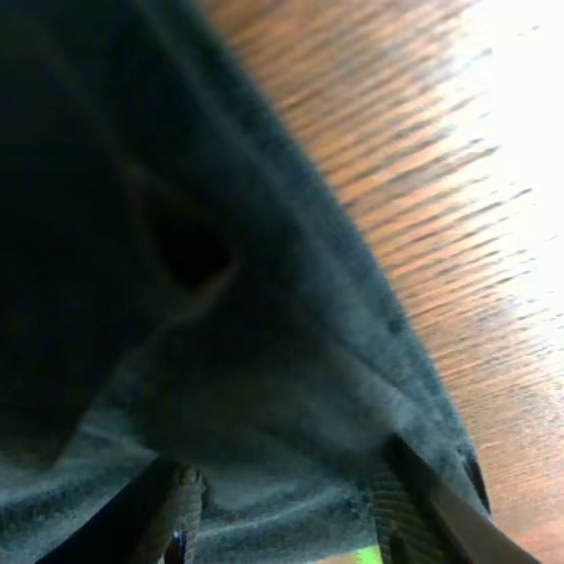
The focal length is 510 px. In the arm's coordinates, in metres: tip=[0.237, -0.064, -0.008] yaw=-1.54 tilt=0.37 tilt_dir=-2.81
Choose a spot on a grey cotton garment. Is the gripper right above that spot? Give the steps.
Grey cotton garment: pixel (91, 295)
Going straight down, the gripper lands at: (285, 467)
Gap right in the picture ≈ -0.024 m
Gap up in the picture ≈ 0.046 m
Picture right, in the arm's axes = (cos(yaw), sin(yaw)) = (cos(-1.54), sin(-1.54)) = (0.031, -1.000)
Picture up, in the arm's axes = (-sin(yaw), cos(yaw)) = (1.000, 0.031)
Move = gap right * picture right + gap up * picture up = -0.024 * (0.031, -1.000) + 0.046 * (1.000, 0.031) = (0.045, 0.025) m
Goal = tip + move = (0.237, -0.064) + (0.045, 0.025) = (0.282, -0.039) m
Length of the move = sqrt(0.045^2 + 0.025^2) = 0.051 m
Lined up (within 0.02 m)? 0.051 >= 0.02, so no
